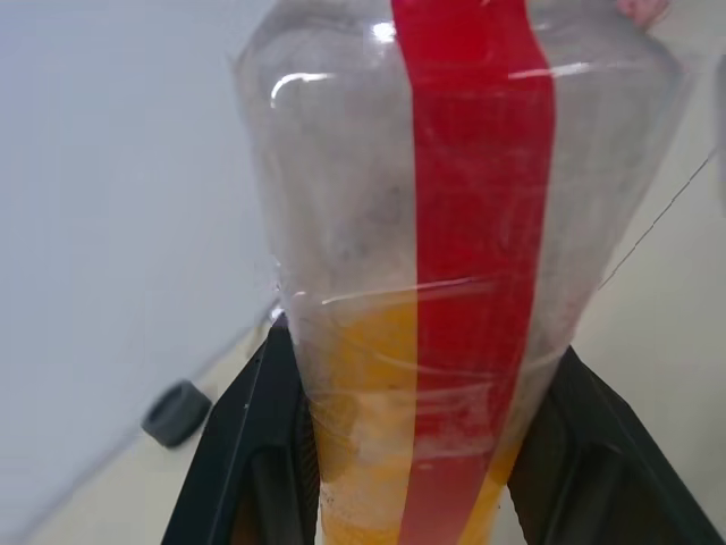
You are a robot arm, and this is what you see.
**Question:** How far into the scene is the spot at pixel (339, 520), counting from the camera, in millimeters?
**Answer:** Somewhere near 77 mm.

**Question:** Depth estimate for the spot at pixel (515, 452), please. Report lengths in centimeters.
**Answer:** Its depth is about 6.7 cm.

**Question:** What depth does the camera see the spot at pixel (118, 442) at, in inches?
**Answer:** Maybe 20.5 in.

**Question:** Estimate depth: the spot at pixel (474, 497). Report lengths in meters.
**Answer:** The depth is 0.071 m.

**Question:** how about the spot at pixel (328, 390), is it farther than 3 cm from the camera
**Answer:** yes

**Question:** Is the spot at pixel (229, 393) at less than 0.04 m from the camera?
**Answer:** no

